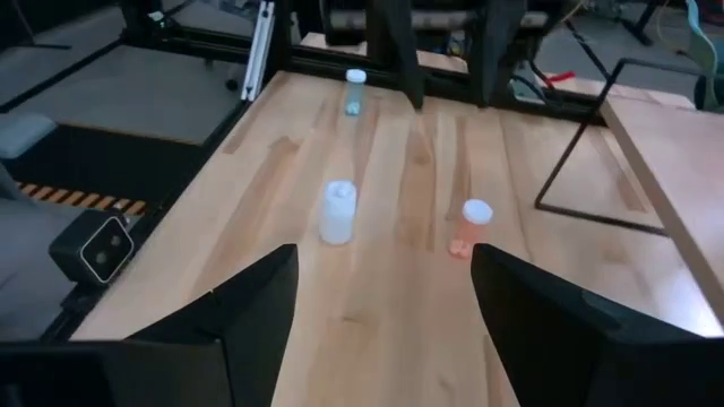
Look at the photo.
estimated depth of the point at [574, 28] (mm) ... 3465
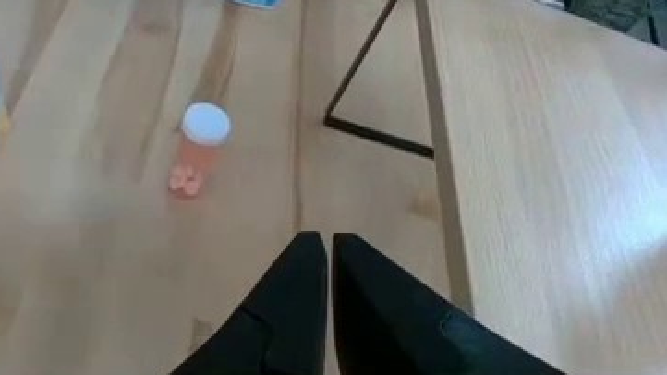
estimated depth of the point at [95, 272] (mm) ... 313
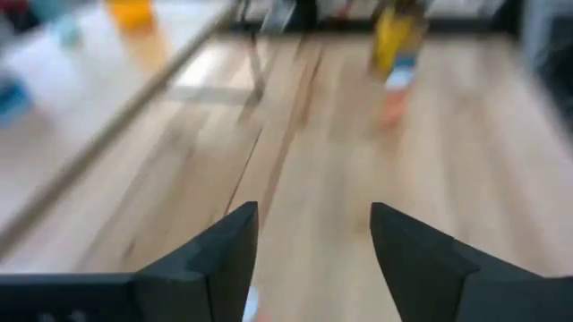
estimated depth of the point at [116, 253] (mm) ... 278
